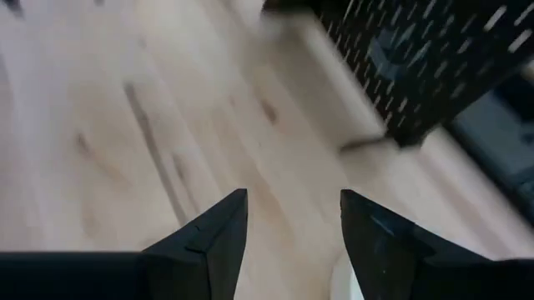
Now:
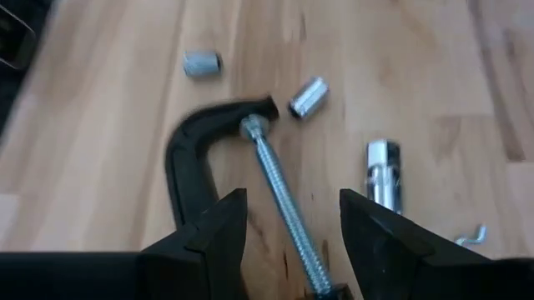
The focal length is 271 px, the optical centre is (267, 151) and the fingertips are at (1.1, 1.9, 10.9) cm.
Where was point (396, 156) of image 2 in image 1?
out of view
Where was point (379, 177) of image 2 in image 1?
out of view
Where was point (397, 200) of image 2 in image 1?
out of view
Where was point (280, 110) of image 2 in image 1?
out of view
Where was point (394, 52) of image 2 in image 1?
[93, 198]
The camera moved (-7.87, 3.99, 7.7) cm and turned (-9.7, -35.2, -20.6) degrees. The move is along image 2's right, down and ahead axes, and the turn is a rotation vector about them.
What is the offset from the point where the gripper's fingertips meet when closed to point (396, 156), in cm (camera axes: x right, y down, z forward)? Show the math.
Match in image 1: out of view, so can't triangulate
Depth by eye ≈ 14.9 cm
Right of the camera = (x − centre x) × depth ÷ focal length = (396 − 267) × 14.9 ÷ 271 = 7.1 cm
Down from the camera = (y − centre y) × depth ÷ focal length = (156 − 151) × 14.9 ÷ 271 = 0.3 cm
From the fingertips = (right, down, depth) − fingertips = (7.1, 0.3, 14.9) − (1.1, 1.9, 10.9) = (6.0, -1.6, 4.0) cm
Between the fingers? no
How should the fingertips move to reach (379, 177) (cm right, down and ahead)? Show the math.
Match in image 1: out of view, so can't triangulate
Depth by eye ≈ 14.4 cm
Right of the camera = (x − centre x) × depth ÷ focal length = (379 − 267) × 14.4 ÷ 271 = 6.0 cm
Down from the camera = (y − centre y) × depth ÷ focal length = (177 − 151) × 14.4 ÷ 271 = 1.4 cm
From the fingertips = (right, down, depth) − fingertips = (6.0, 1.4, 14.4) − (1.1, 1.9, 10.9) = (4.9, -0.5, 3.5) cm
Between the fingers? no
